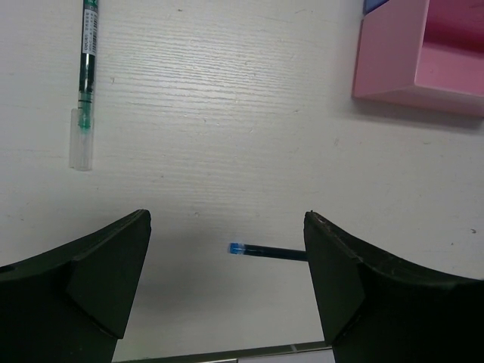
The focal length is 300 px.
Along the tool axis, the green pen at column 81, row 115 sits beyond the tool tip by 94 mm.
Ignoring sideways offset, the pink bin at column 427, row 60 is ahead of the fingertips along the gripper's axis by 188 mm.
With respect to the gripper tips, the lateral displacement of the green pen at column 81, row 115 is 109 mm left.
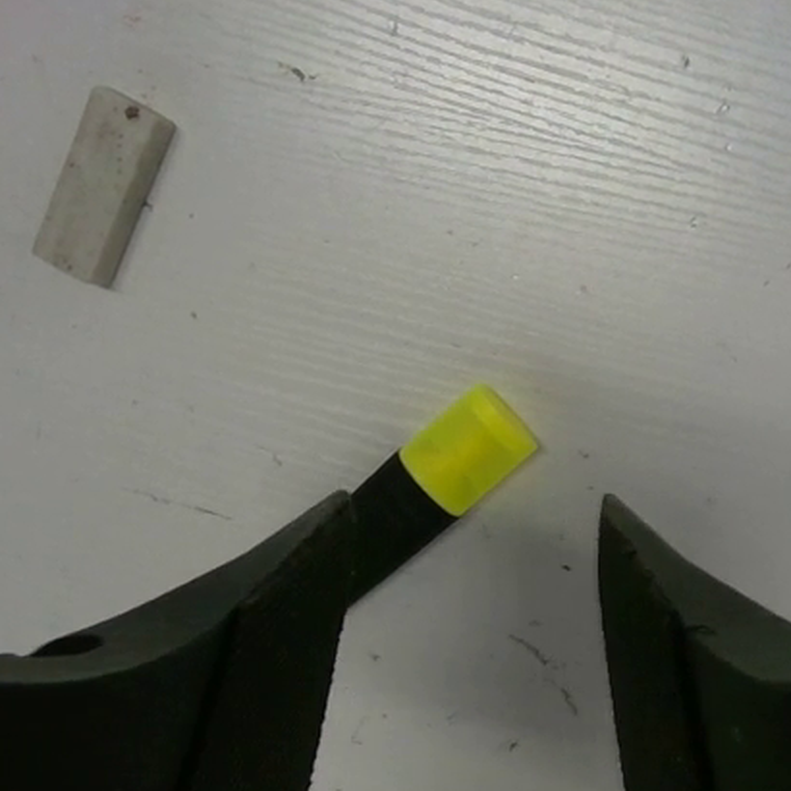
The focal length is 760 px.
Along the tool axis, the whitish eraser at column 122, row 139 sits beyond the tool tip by 116 mm.
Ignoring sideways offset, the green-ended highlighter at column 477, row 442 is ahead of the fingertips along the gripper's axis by 54 mm.
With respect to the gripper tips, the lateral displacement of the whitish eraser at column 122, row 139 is 104 mm left.
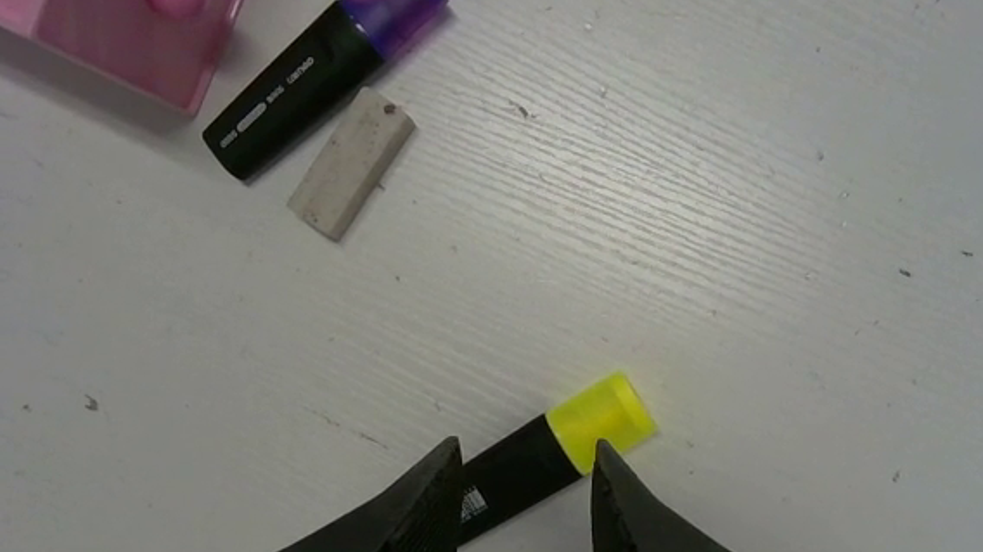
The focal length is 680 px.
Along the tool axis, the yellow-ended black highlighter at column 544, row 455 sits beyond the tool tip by 52 mm.
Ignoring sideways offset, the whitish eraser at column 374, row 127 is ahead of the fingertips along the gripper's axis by 145 mm.
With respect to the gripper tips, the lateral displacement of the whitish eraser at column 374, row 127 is 60 mm left.
